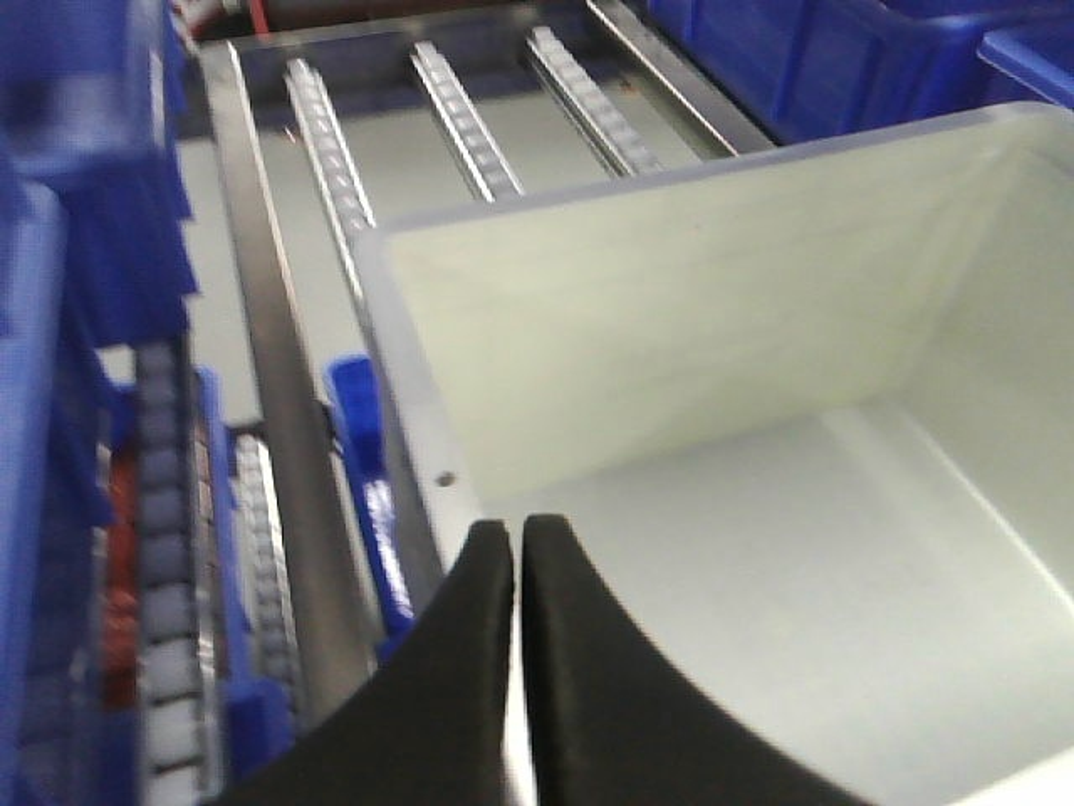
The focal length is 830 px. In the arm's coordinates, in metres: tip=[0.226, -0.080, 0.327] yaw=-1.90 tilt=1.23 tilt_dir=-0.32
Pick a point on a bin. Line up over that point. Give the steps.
Bin: at (672, 336)
Where the gripper would land: below the image
Offset right in the image ≈ 0.091 m
Offset up in the image ≈ 0.289 m
Image right, in the arm's axes = (cos(yaw), sin(yaw)) = (cos(-1.90), sin(-1.90)) = (-0.323, -0.946)
Image up, in the arm's axes = (-sin(yaw), cos(yaw)) = (0.946, -0.323)
Move = offset right · image right + offset up · image up = 0.091 · (-0.323, -0.946) + 0.289 · (0.946, -0.323) = (0.244, -0.179) m
New position = tip + move = (0.226, -0.080) + (0.244, -0.179) = (0.470, -0.259) m
Length of the move = √(0.244² + (-0.179)²) = 0.303 m
Lined up before the move (within 0.02 m)? 0.303 ≥ 0.02, so no
